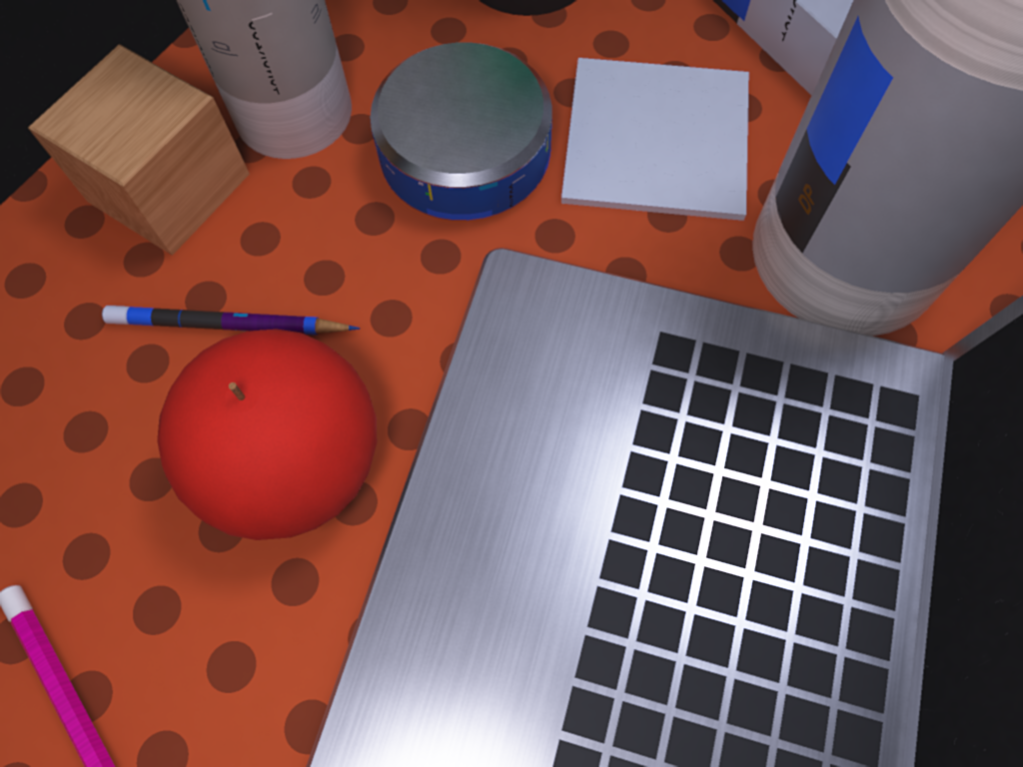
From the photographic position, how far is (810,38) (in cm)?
41.7

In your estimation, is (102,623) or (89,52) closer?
(102,623)

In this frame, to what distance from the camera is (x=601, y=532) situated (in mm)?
339

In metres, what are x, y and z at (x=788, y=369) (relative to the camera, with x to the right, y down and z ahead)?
(0.119, -0.006, 0.366)

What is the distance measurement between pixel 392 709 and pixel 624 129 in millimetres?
289

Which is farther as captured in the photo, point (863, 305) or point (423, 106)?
point (423, 106)

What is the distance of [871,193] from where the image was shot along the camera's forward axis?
0.996 feet

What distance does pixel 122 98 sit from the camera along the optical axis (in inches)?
14.69

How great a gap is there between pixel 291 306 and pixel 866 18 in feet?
0.854

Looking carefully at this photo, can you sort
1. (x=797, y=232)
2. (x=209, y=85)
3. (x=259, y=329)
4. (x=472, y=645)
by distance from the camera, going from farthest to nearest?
(x=209, y=85)
(x=259, y=329)
(x=797, y=232)
(x=472, y=645)

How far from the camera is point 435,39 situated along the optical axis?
45.8 centimetres

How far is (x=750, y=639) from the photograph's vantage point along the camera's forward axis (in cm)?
32.1

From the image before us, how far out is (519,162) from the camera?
1.265ft

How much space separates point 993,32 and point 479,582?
246mm

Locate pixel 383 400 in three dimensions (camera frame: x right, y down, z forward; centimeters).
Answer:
(-5.6, 0.8, 37.6)

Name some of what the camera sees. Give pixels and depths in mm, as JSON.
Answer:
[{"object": "can", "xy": [463, 130], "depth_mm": 390}, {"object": "tile", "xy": [658, 139], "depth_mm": 424}]

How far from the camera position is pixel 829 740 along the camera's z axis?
308mm

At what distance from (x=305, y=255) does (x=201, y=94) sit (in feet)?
0.269
